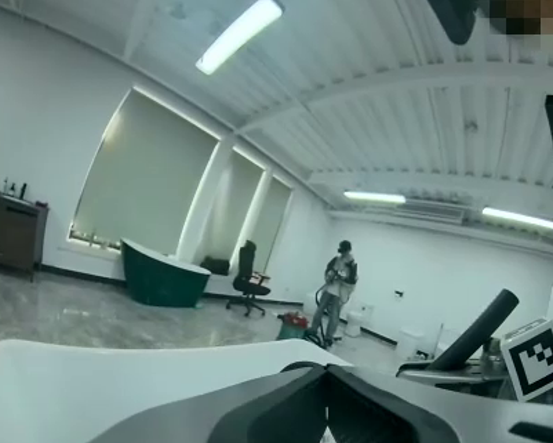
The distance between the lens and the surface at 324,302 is 8 feet.
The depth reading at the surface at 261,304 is 12 feet.
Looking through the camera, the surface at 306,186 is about 14 feet away.
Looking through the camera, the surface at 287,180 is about 13 feet away.
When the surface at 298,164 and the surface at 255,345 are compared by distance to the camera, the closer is the surface at 255,345.
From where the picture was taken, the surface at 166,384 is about 2 feet away.
